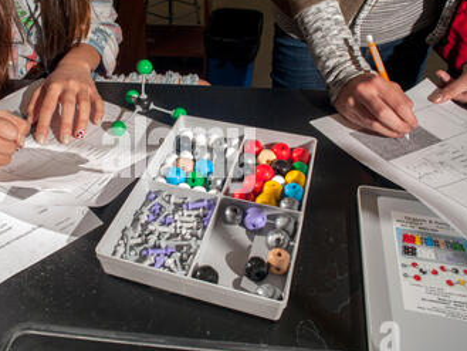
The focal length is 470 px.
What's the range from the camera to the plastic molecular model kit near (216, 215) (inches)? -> 16.4 in.
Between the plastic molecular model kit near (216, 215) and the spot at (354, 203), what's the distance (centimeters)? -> 12.8 cm.
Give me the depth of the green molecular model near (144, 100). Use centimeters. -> 54.1 cm.
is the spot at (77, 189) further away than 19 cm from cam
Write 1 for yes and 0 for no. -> 1
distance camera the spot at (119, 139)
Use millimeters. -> 498 mm.
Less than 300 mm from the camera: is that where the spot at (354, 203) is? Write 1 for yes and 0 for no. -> 0
